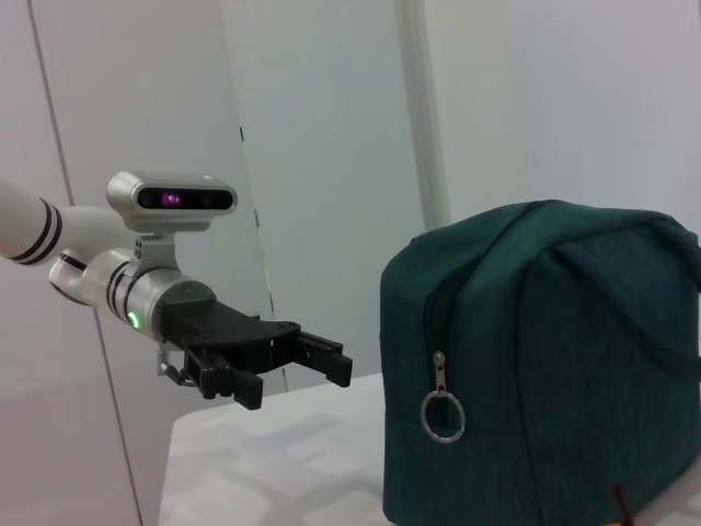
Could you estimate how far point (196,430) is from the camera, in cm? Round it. It's 71 centimetres away.
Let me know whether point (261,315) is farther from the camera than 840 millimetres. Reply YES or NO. YES.
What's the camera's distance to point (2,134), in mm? I'd estimate 1489 millimetres.
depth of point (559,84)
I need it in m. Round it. It's roughly 0.88 metres from the lens.
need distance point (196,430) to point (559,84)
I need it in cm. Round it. It comes to 62 centimetres.
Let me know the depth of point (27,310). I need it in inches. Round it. Approximately 61 inches.
